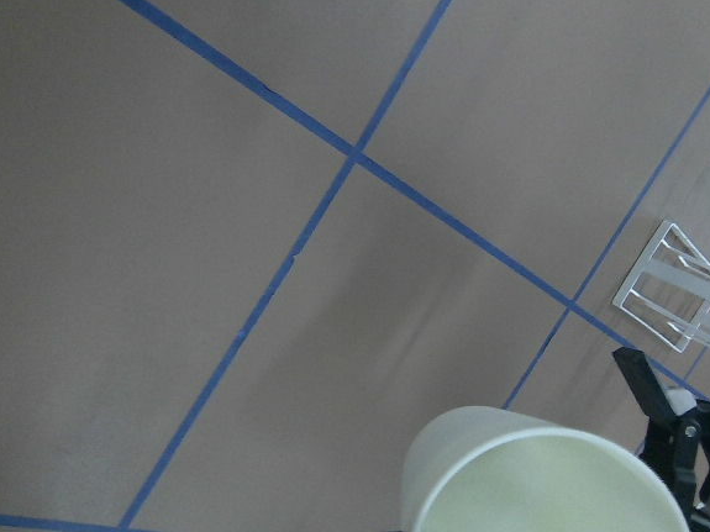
foreground pick, pixel column 495, row 89 vs pixel column 125, row 194: pixel column 125, row 194
camera-nearest of pixel column 390, row 470 and pixel column 214, row 48: pixel column 214, row 48
far object pixel column 150, row 284 vs pixel column 336, row 268: pixel column 336, row 268
pixel column 671, row 5 z distance from camera (millimeters): 615
pixel column 495, row 89 distance from pixel column 214, row 48 (millimeters): 270
pixel column 125, row 194 distance from pixel column 671, row 5 (millimeters): 596
